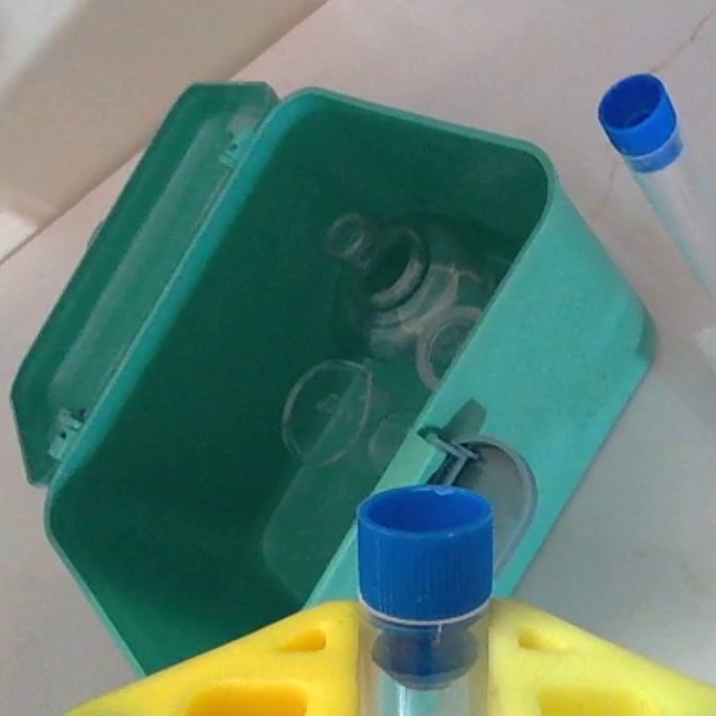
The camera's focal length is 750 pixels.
Give the depth of the blue cap at [423, 535] relative to the camera. About 0.078 m.
Quick check: width of the blue cap at [423, 535]? About 0.014 m.
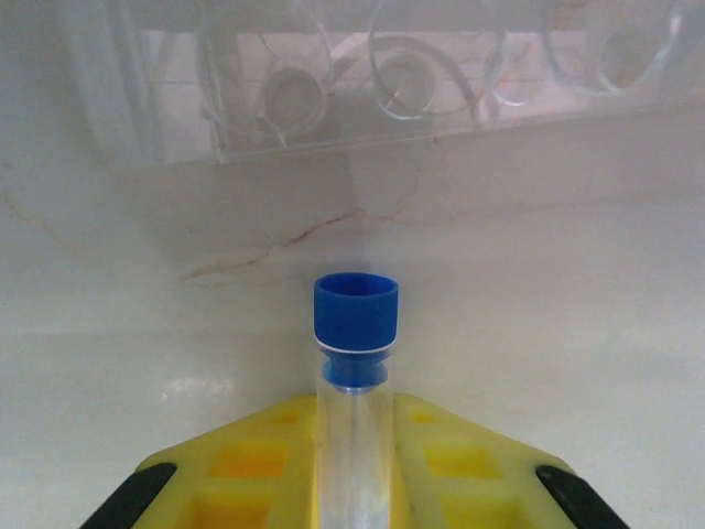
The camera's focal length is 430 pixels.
Give the depth of the blue cap at [356, 303] relative to the camera. About 0.075 m.
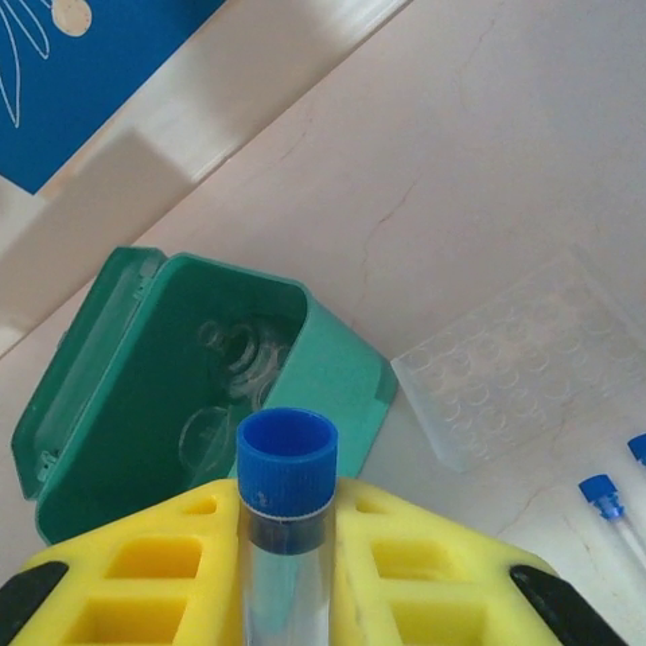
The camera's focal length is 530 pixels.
Give the depth of the blue cap at [287, 444] relative to the camera. About 0.084 m.
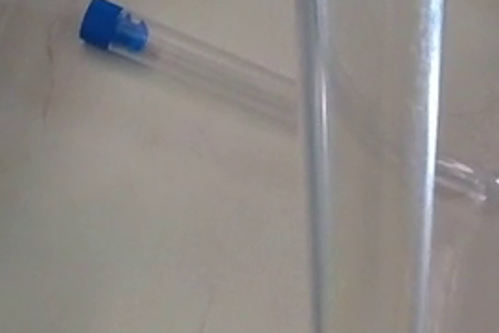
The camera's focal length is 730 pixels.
Give the depth of the blue cap at [107, 24] relative to the camera. About 0.241 m.
